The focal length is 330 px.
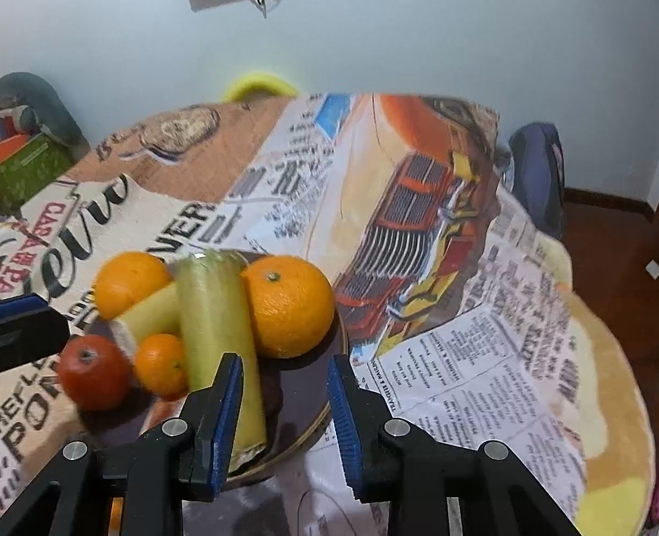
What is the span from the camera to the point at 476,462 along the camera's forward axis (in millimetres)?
66

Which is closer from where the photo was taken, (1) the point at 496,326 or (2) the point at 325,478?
(2) the point at 325,478

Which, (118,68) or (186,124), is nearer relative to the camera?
(186,124)

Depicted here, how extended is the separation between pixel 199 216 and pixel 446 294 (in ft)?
0.88

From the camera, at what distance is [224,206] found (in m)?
0.36

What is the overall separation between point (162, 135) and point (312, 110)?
9.16 inches

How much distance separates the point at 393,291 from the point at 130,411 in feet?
0.67

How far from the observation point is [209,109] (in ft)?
1.63

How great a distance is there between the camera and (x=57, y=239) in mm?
285

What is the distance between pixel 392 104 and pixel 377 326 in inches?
13.60

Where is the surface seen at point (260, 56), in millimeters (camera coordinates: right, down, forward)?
(-222, -777, 1024)

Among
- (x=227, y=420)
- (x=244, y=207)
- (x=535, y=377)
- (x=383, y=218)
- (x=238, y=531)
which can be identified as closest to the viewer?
(x=227, y=420)

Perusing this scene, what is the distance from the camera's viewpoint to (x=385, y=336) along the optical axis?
0.720 ft

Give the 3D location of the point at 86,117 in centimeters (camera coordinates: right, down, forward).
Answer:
(-108.6, -72.4, 112.3)

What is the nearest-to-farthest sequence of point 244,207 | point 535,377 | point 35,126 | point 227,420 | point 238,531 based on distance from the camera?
point 227,420 → point 238,531 → point 535,377 → point 244,207 → point 35,126

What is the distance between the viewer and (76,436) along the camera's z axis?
0.520 feet

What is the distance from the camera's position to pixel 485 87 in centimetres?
104.8

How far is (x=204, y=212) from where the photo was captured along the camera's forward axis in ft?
1.15

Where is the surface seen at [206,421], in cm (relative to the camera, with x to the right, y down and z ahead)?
(-3.1, 4.0, 7.5)

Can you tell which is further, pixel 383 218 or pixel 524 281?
pixel 383 218

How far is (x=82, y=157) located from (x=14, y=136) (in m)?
0.40

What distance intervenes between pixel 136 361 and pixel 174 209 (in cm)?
24.9

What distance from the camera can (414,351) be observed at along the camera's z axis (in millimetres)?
209
